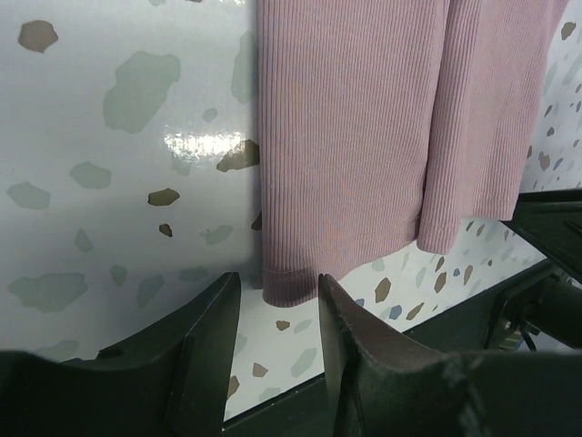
**Question:** In this image, which is closer: the spot at 427,238 or the spot at 92,299?
**Answer:** the spot at 92,299

**Question:** Is the gap between the camera and the spot at 170,133 smaller than 0.2 m? Write 1 for yes and 0 for no.
**Answer:** 1

**Question:** dist the spot at 427,238 to the spot at 92,299? A rough figure will do.
**Answer:** 0.16 m

**Question:** How far does the spot at 348,395 lie from the point of view of this shot? A rough figure will do.
**Answer:** 0.07 m

**Question:** depth from camera for the spot at 31,102
A rough figure will do.
**Answer:** 0.09 m

**Question:** Range to the spot at 530,184? A rough figure will do.
**Answer:** 0.30 m

**Question:** Guess how far the spot at 157,180 is from the lens. A rough figure will do.
**Answer:** 0.12 m

